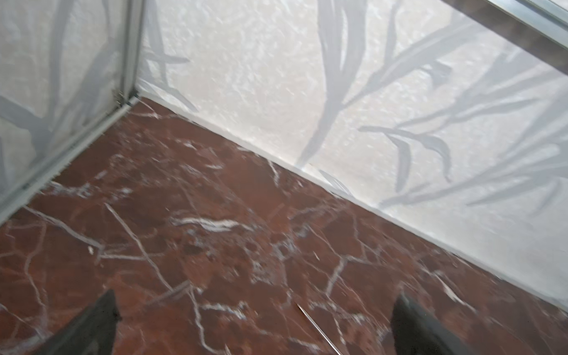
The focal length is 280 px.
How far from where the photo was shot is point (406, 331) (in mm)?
93

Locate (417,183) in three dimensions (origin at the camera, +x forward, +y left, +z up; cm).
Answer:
(61.6, -27.0, -0.8)

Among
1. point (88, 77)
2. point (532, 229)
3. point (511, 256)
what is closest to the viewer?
point (88, 77)

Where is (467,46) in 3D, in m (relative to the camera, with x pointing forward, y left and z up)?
(0.448, -0.276, 0.189)

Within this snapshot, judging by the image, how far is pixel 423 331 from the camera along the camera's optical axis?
84 mm

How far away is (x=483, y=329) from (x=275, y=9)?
62.9 cm

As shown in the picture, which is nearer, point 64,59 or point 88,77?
point 64,59

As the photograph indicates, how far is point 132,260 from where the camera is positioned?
33.4cm

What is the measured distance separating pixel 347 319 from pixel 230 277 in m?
0.181

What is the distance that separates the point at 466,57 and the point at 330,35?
0.211 metres

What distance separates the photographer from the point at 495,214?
64.0cm

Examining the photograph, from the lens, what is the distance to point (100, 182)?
0.371 m

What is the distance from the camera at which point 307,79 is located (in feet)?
1.650

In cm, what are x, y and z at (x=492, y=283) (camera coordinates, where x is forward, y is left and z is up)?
(66.0, -42.9, -20.3)

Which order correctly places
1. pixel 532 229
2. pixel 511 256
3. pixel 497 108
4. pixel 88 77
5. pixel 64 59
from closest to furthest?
pixel 64 59 → pixel 88 77 → pixel 497 108 → pixel 532 229 → pixel 511 256

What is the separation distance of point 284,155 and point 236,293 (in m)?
0.307

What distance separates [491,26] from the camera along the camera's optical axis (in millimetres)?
429

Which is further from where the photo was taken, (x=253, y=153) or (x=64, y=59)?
(x=253, y=153)

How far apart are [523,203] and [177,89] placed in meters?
0.719

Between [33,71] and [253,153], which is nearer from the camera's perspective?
[33,71]

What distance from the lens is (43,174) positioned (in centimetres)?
33.9

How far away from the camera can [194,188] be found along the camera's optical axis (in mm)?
442

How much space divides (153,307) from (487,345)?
1.803 feet
